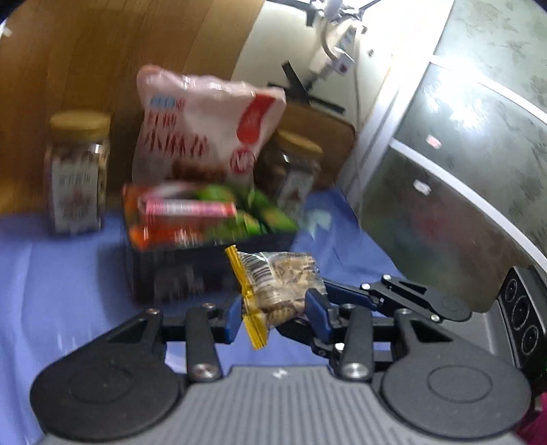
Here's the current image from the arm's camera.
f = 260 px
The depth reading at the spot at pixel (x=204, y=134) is 13.1 inches.
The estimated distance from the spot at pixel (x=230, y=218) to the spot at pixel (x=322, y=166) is 15.0 inches.
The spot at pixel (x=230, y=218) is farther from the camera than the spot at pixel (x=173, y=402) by 10.5 inches.
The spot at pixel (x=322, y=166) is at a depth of 24.3 inches.
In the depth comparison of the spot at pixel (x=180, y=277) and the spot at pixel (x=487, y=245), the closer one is the spot at pixel (x=180, y=277).
